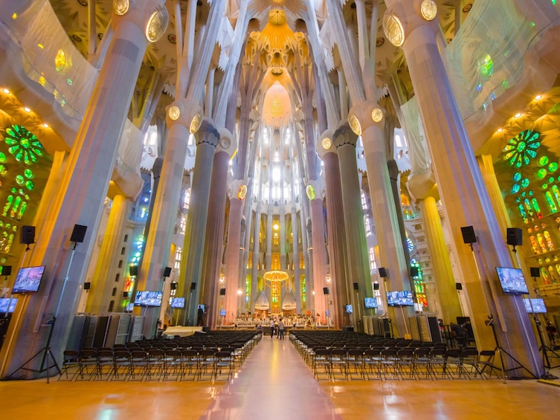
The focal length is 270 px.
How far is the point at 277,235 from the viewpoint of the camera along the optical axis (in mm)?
46904

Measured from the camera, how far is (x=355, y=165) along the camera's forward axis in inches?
879

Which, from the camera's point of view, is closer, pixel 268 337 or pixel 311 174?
pixel 268 337

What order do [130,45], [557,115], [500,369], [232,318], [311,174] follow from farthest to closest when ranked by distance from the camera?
[311,174] → [232,318] → [557,115] → [130,45] → [500,369]

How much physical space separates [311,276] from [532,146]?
28.9m

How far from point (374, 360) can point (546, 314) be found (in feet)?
57.1

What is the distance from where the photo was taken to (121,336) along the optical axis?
10.2m

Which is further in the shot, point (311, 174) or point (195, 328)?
point (311, 174)

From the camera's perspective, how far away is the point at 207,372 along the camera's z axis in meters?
7.40

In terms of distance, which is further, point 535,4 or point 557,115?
point 557,115

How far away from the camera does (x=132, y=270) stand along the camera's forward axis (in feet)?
77.2

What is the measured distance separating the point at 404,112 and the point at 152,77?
20665 mm

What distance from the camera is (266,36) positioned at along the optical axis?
3883 centimetres

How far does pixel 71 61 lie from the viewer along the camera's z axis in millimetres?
13868

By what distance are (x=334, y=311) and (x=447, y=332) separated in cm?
946

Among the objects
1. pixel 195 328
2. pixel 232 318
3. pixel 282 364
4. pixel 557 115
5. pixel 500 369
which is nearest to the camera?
pixel 500 369

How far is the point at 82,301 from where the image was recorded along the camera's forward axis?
25.8 m

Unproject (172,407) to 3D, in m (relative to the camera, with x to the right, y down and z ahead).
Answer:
(-1.67, 3.07, 4.16)

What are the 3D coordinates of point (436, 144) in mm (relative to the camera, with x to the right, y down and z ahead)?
(5701, -2379, 9855)

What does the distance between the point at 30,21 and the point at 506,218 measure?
906 inches

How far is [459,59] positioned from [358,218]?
1122cm

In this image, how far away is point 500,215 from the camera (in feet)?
44.3

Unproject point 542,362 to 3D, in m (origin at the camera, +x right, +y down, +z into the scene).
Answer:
(6.70, 3.89, 6.95)
